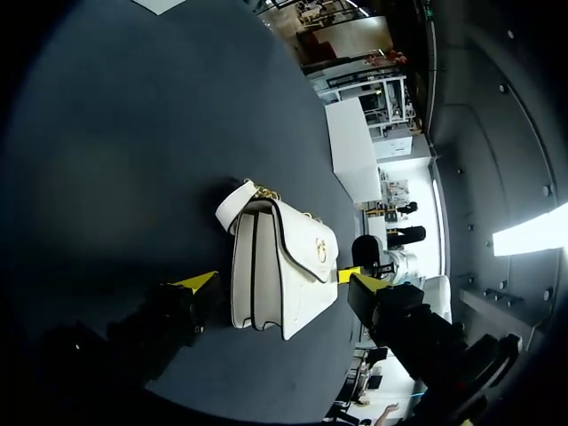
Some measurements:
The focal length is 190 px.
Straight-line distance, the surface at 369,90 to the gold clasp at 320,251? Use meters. 3.416 m.
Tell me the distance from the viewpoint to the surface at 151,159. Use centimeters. 12.1 cm.
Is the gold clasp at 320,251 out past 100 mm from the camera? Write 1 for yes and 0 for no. 1
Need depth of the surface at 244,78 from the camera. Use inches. 9.3 in.
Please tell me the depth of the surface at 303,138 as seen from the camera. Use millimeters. 408 mm.
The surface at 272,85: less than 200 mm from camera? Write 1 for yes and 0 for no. 0
